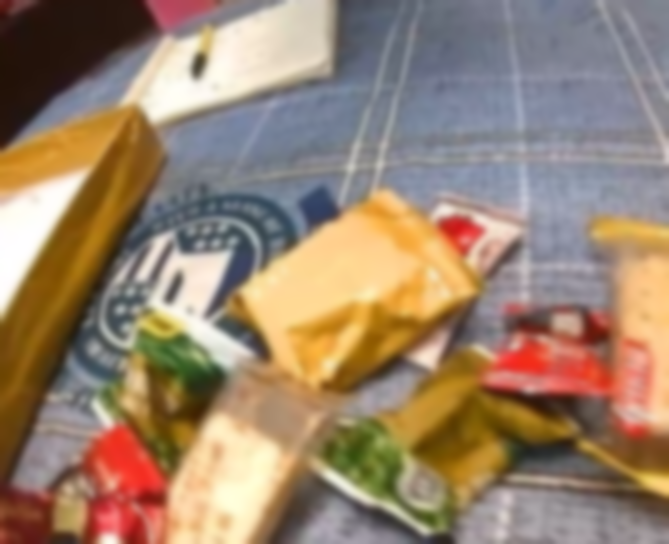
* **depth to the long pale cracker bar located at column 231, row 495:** 15.2 centimeters
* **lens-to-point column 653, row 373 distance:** 14.4 centimeters
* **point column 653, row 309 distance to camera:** 15.9 centimeters
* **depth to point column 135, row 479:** 17.4 centimeters
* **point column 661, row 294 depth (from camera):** 16.1 centimeters
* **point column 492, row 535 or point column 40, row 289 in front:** point column 492, row 535
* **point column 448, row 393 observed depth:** 15.1 centimeters
